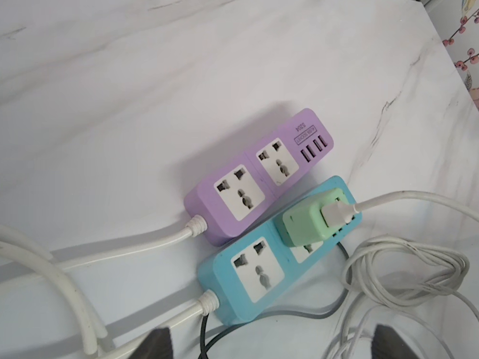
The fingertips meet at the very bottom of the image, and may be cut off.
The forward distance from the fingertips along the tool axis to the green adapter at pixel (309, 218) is 4.9 inches.
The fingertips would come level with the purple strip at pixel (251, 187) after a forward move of 6.4 inches.
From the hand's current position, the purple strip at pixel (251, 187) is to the left.
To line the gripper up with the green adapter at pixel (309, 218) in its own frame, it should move 1.0 inches right and 1.8 inches down.
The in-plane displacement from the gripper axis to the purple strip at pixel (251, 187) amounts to 0.7 inches left and 1.8 inches down.
